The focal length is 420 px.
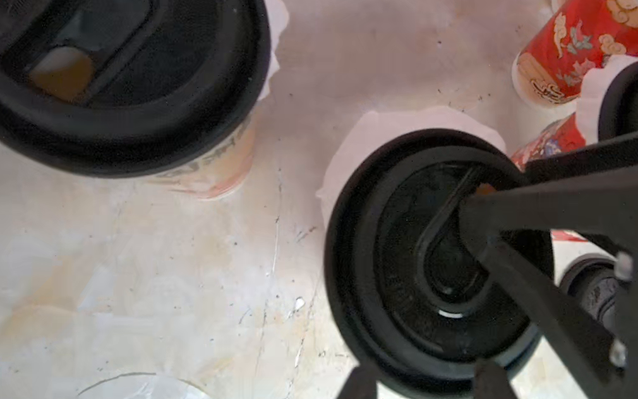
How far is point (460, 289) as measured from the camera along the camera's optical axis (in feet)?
0.458

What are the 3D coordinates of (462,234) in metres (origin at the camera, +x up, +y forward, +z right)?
(-0.011, 0.139, 0.049)

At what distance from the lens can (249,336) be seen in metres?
0.311

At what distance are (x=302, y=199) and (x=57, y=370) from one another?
0.537 ft

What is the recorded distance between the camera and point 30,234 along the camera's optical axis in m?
0.311

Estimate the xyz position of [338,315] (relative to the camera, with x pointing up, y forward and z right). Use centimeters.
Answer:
(-3.5, 14.7, 0.8)

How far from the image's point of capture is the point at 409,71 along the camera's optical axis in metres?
0.345

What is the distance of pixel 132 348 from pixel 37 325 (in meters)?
0.052

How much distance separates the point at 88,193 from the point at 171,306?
8.5cm

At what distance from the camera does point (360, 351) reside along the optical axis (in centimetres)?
14.4

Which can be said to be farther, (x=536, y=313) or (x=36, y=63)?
(x=36, y=63)

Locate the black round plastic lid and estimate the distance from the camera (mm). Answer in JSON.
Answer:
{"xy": [388, 270], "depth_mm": 139}

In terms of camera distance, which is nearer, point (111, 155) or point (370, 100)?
point (111, 155)

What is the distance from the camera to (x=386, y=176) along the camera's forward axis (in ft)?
0.468

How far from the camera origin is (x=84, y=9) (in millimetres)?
140

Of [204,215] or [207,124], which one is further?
[204,215]

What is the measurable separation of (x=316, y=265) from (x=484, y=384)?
0.237m

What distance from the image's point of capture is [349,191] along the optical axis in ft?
0.479
